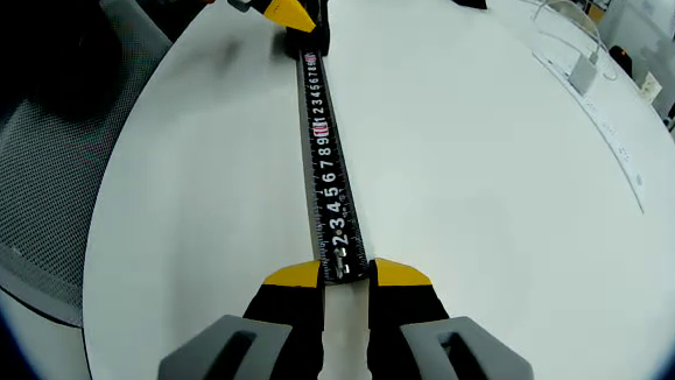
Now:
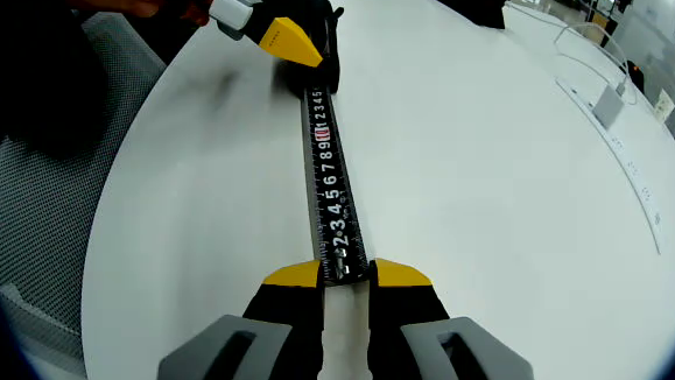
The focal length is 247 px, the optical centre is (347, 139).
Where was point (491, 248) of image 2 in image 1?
[462, 175]
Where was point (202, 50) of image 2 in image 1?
[209, 24]
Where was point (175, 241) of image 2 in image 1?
[184, 174]
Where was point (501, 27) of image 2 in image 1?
[484, 7]
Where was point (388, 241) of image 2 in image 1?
[369, 163]
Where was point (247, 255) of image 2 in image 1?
[249, 178]
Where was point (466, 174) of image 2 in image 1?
[439, 116]
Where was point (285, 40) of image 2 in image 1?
[284, 10]
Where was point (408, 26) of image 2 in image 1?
[394, 5]
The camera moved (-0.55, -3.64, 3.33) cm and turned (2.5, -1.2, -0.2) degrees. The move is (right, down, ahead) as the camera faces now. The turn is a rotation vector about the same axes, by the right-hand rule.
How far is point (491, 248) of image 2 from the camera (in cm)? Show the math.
Same point in image 1: (462, 175)
Lens distortion: too large to triangulate
Depth by eye ≈ 12.8 cm
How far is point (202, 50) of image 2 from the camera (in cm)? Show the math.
Same point in image 1: (209, 24)
Lens distortion: too large to triangulate
Depth by eye ≈ 32.6 cm
